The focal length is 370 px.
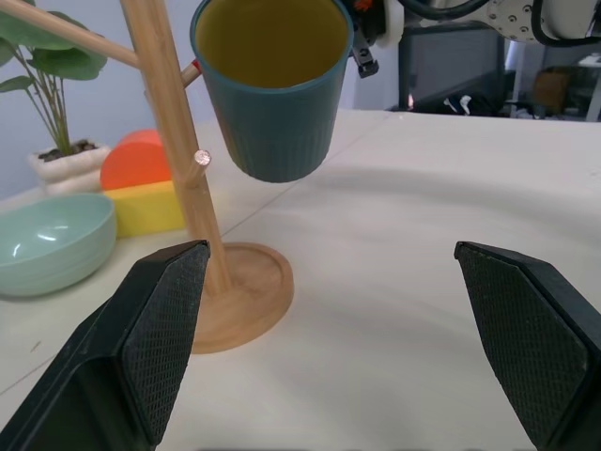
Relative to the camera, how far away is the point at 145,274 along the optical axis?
73mm

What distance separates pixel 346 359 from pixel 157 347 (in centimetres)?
19.4

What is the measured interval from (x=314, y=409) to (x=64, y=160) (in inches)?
17.23

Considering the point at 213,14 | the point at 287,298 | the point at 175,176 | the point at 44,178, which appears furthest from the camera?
the point at 44,178

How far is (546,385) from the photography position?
0.065 metres

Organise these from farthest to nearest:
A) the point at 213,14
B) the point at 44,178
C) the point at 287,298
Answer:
the point at 44,178, the point at 287,298, the point at 213,14

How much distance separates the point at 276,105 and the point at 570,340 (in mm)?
148

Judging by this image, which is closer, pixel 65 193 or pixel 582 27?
pixel 582 27

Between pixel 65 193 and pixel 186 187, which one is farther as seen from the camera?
pixel 65 193

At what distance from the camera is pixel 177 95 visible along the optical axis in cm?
20.8

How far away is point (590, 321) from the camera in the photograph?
0.203ft

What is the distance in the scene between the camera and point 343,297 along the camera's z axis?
0.295 meters

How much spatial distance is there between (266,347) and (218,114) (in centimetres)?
15.9

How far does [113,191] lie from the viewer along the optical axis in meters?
0.424

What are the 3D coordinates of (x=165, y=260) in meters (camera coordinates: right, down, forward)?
(-0.028, 0.007, 0.077)

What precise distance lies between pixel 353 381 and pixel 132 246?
28.3 cm

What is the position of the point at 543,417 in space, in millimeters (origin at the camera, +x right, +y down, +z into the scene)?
(44, 35, 66)

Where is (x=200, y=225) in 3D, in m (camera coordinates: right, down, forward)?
(-0.068, -0.001, 0.253)

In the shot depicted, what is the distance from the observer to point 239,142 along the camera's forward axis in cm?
21.0

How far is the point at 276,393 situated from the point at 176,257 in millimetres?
175

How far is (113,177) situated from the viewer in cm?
42.6

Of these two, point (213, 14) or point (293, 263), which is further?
point (293, 263)

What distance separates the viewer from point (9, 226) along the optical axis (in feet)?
1.216
